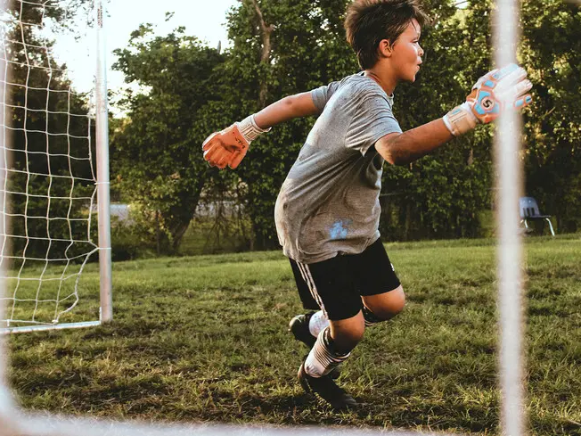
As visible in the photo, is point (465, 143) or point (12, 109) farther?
point (465, 143)

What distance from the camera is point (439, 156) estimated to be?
1187 centimetres

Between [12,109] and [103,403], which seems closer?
[103,403]

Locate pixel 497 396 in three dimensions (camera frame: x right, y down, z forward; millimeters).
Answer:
(867, 746, 2579)

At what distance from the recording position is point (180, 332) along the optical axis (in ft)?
13.0

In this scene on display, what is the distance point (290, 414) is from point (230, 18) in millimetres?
10259

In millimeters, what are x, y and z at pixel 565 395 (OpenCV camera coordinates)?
(1160, 748, 2598)

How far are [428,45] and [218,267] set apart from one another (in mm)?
6728

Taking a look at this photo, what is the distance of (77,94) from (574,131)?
957 cm

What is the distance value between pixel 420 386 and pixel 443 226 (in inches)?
375

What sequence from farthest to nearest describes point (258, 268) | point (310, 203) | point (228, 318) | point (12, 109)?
point (12, 109)
point (258, 268)
point (228, 318)
point (310, 203)

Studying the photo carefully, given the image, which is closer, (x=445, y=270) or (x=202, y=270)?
(x=445, y=270)

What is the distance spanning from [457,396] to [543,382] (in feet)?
1.40

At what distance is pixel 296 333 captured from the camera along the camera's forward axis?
3033 millimetres

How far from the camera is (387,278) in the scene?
8.50 feet

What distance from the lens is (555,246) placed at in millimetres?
8090

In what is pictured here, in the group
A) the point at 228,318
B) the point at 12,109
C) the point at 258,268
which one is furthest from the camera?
the point at 12,109

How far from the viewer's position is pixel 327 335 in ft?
8.33

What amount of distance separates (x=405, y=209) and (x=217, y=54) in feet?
15.5

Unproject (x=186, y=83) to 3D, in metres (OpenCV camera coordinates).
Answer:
(-1.98, -2.56, 11.79)

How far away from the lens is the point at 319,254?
233 centimetres

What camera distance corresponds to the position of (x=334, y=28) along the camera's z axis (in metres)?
11.7

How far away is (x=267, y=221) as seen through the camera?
1118 centimetres
